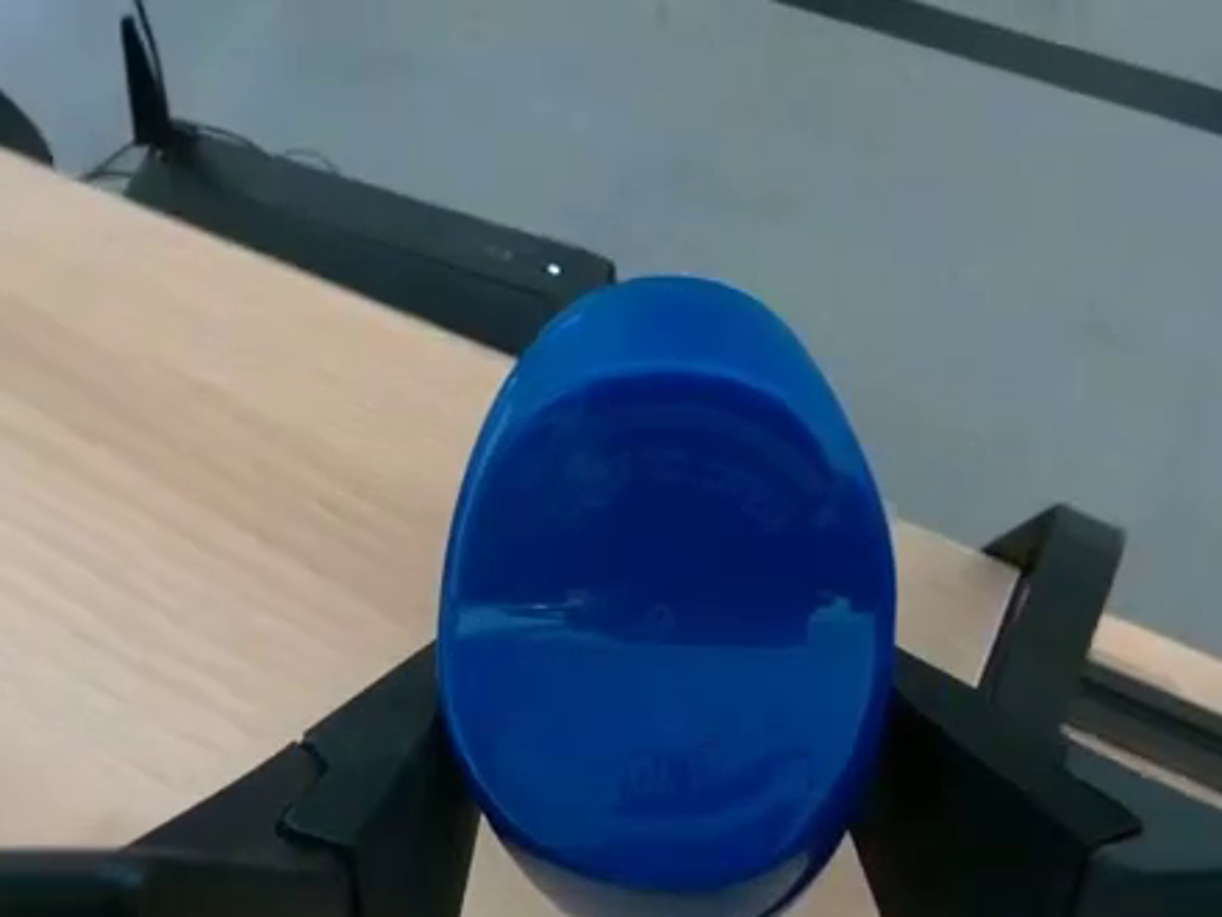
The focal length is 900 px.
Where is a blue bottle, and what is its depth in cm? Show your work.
Location: (662, 596)
Endpoints: (440, 612), (895, 612)
Size in the image = 895 - 440 = 455 px
Physical size: about 4.0 cm
Depth = focal length * physical size / size in the image = 900 * 4.0 / 455 = 7.9 cm
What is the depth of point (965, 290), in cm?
119.6
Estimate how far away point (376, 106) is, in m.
1.345
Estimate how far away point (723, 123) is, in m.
1.283
